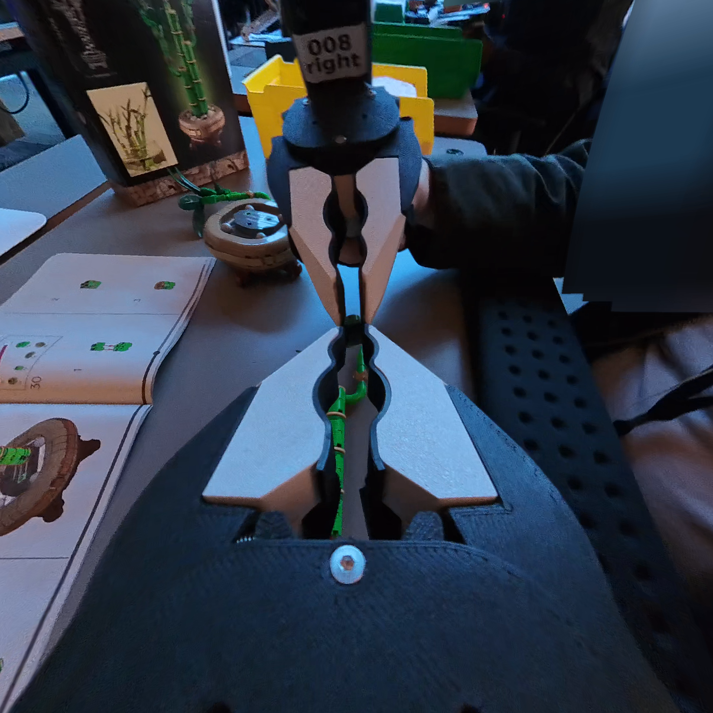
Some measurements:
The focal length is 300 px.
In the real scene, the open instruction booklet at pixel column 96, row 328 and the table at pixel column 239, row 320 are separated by 0.122m, point to point.
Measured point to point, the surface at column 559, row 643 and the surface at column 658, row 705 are 0.013m apart.
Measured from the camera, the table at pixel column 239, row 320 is 0.292m away.
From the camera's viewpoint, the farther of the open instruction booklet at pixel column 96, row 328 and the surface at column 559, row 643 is the open instruction booklet at pixel column 96, row 328.
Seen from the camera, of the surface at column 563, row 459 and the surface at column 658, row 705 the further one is the surface at column 563, row 459.
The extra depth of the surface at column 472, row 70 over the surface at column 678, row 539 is 0.460m.
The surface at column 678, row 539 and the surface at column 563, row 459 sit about 0.136m from each other.
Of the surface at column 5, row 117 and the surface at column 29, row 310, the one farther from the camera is the surface at column 5, row 117.
